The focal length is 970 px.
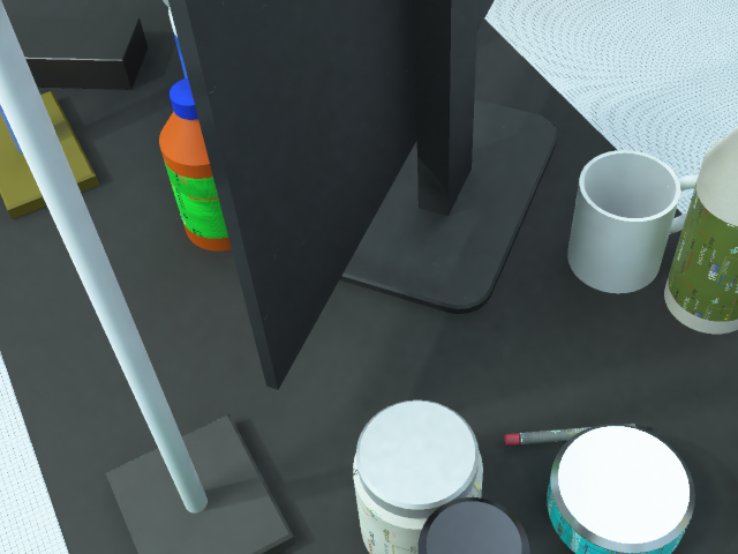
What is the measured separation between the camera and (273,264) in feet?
1.713

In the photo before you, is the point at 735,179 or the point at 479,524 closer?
the point at 479,524

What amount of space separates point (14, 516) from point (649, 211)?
4.241ft

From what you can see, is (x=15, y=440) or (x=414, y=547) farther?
(x=15, y=440)

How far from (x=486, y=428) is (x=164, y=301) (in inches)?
10.25

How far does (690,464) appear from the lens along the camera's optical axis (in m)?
0.624

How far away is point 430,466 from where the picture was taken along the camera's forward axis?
0.525m

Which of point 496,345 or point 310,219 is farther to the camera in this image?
point 496,345

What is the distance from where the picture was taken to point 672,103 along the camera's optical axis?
217.2 cm

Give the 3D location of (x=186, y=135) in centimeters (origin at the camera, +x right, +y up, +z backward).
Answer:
(-12.8, 9.9, -68.1)

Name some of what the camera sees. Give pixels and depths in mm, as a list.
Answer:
- mug (617, 240): 669 mm
- jar (412, 471): 523 mm
- box (82, 51): 871 mm
- monitor (339, 146): 565 mm

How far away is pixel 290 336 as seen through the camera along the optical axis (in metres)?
0.576

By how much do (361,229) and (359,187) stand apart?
3.8 cm

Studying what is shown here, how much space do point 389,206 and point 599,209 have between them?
0.177 m

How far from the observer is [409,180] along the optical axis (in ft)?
2.566

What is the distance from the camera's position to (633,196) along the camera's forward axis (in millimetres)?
722

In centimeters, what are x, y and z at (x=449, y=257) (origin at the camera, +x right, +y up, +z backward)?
(6.0, 1.4, -72.9)

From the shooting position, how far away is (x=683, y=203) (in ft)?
6.504
